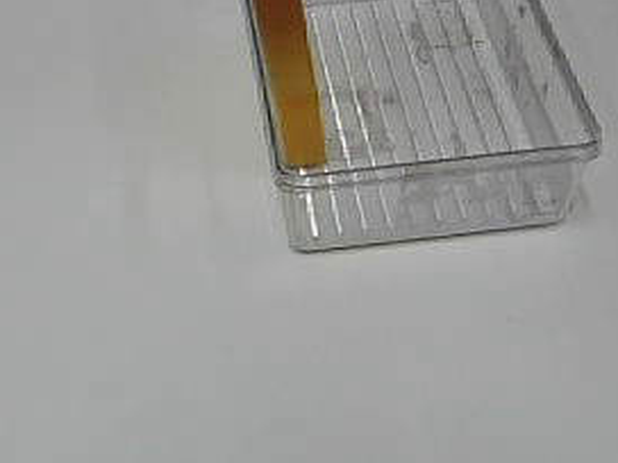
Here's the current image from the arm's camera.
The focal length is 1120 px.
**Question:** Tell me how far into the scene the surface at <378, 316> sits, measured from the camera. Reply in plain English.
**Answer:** The camera is 461 mm from the surface at <378, 316>.

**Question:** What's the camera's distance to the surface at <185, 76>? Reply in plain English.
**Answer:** 569 mm.

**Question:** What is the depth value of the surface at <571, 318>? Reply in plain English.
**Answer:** Roughly 460 mm from the viewpoint.

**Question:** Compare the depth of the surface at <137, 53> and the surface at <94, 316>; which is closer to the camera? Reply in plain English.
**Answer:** The surface at <94, 316> is closer.

